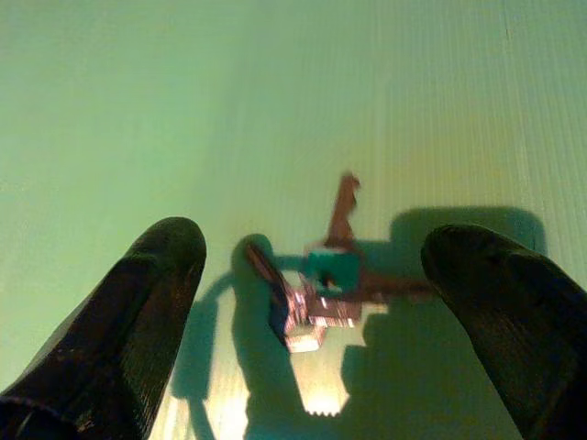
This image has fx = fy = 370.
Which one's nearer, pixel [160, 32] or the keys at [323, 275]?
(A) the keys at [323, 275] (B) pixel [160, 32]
A
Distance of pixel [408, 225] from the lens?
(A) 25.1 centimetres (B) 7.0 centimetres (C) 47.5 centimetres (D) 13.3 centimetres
D
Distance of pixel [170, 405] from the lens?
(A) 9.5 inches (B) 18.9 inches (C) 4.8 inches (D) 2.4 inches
C
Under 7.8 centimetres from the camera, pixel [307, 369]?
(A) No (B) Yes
A
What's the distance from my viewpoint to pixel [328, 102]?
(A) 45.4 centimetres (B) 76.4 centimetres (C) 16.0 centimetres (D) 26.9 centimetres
C
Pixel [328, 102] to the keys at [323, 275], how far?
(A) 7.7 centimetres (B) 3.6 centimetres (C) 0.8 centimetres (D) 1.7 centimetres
A
